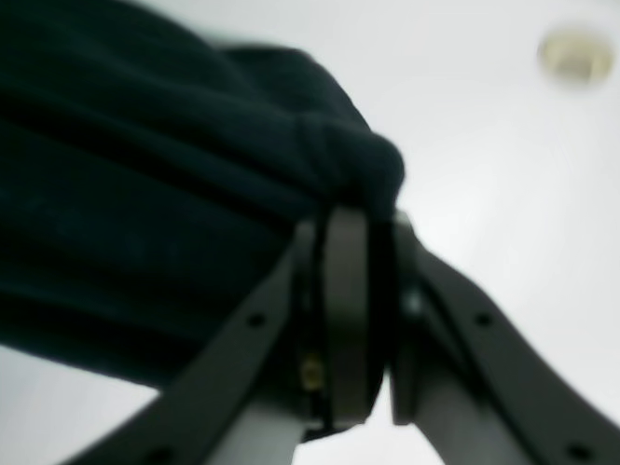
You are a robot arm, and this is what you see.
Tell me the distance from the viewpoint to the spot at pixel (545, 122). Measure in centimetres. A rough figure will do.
42 cm, roughly.

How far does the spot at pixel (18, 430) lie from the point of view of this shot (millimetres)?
It's about 391 mm away.

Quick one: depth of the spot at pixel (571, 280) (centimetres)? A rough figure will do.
Looks like 38 cm.

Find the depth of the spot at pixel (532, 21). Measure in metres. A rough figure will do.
Roughly 0.44 m from the viewpoint.

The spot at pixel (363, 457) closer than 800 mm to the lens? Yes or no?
Yes

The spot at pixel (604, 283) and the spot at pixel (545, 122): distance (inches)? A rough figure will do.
approx 6 in

